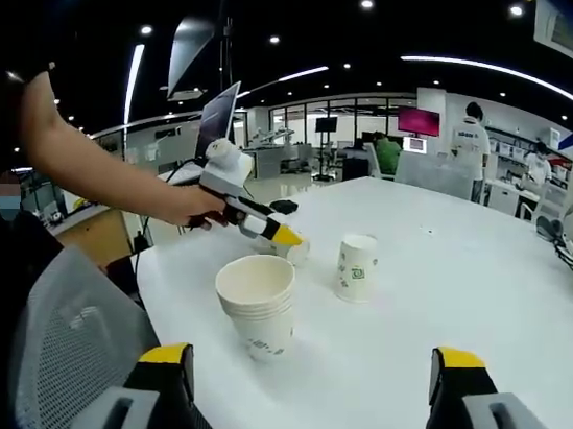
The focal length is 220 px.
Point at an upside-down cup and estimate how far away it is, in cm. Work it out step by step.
Location: (357, 267)
Opposite edges: (351, 302), (361, 234)
Span in the image = √((361 - 351)² + (302 - 234)²) = 69 px
Actual span ≈ 9.7 cm
Depth = focal length · actual span / span in the image = 220 · 9.7 / 69 = 30.9 cm
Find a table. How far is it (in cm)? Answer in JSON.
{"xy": [467, 288], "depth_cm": 31.8}
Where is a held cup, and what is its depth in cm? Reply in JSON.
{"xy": [292, 252], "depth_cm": 37.6}
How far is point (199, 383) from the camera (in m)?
0.182
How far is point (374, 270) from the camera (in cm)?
29.7
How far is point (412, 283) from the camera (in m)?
0.342
